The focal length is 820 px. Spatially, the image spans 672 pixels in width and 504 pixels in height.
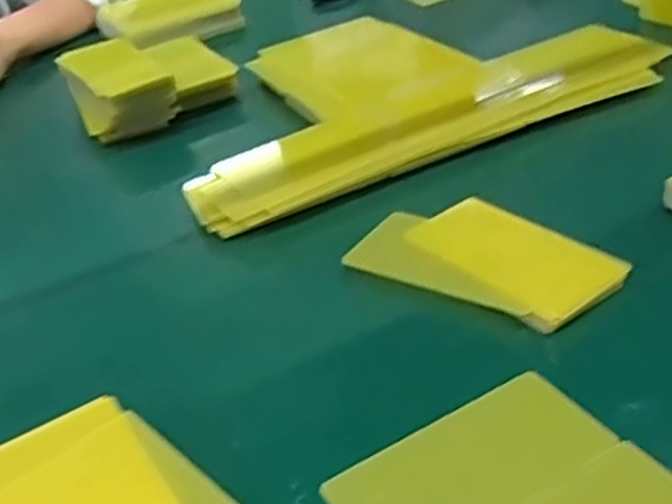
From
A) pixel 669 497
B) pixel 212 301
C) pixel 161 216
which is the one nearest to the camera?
pixel 669 497

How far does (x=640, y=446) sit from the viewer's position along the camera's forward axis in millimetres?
393

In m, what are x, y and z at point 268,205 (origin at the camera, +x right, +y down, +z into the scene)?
(-0.050, -0.035, 0.617)

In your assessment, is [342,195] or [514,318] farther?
[342,195]

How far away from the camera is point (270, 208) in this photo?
0.615m

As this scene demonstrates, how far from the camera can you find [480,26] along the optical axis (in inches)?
45.57

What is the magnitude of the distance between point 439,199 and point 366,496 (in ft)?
0.870

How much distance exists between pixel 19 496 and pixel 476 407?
0.784 feet

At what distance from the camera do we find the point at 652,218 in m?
0.608

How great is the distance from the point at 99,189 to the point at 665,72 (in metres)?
0.518

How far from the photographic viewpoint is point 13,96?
0.905m

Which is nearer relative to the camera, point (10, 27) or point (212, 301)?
point (212, 301)

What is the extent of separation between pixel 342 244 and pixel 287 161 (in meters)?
0.121

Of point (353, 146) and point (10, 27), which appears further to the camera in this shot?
point (10, 27)

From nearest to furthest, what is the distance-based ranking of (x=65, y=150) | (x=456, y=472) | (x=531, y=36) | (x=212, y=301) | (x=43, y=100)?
(x=456, y=472), (x=212, y=301), (x=65, y=150), (x=43, y=100), (x=531, y=36)

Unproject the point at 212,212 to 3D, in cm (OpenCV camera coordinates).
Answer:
(-9.2, -2.9, 61.4)

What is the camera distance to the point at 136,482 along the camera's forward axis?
0.404m

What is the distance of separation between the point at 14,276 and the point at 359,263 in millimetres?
296

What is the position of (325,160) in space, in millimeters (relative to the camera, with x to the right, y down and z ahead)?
(-8, -74, 665)

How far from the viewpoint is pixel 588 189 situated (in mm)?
631

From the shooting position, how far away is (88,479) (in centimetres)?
41.1

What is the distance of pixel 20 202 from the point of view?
0.735m
